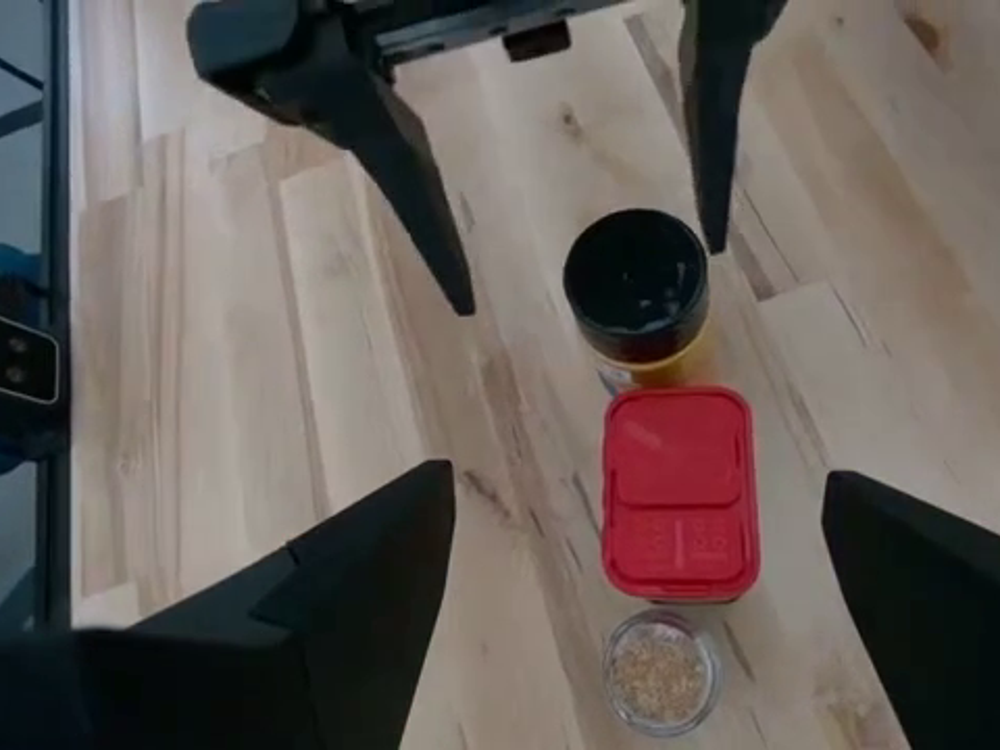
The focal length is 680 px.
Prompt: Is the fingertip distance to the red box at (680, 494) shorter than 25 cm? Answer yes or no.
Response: Yes

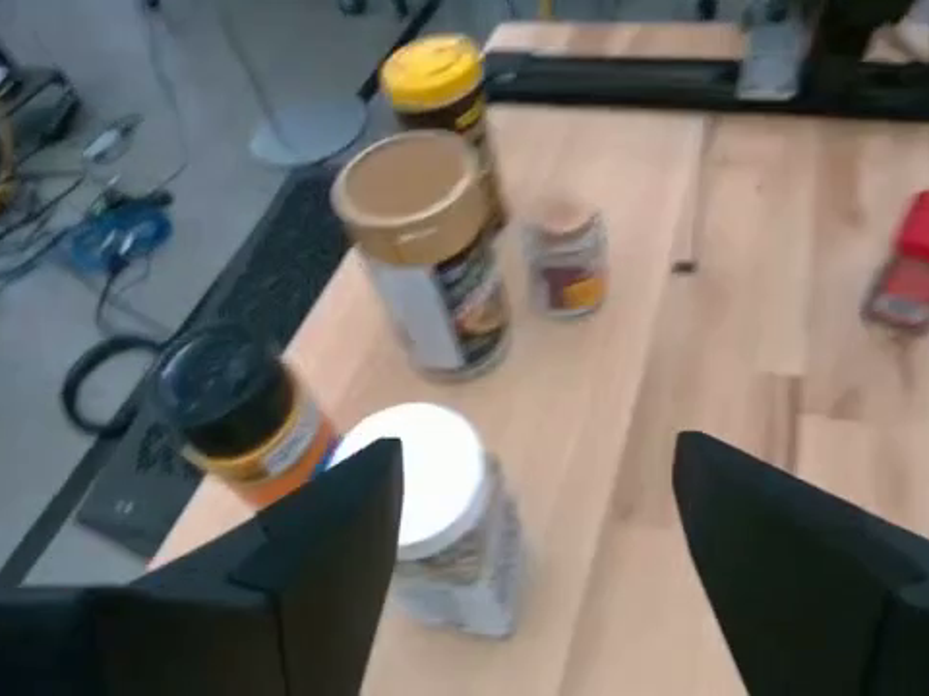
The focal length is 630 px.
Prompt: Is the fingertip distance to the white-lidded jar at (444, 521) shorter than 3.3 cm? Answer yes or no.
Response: No

